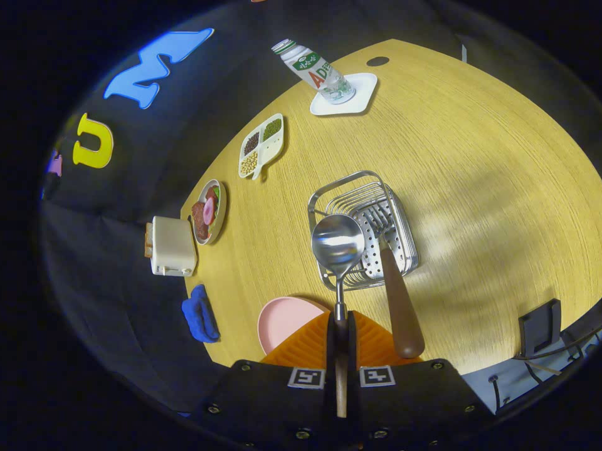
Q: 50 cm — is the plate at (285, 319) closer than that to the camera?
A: Yes.
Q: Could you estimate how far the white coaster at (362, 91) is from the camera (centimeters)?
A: 30.3 cm.
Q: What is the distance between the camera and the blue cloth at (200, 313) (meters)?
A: Close to 0.470 m.
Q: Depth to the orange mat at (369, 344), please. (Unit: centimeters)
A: The camera is 8.6 cm from the orange mat at (369, 344).
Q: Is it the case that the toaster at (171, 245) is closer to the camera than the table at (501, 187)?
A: No.
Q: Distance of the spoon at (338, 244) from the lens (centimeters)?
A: Maybe 13.6 cm.
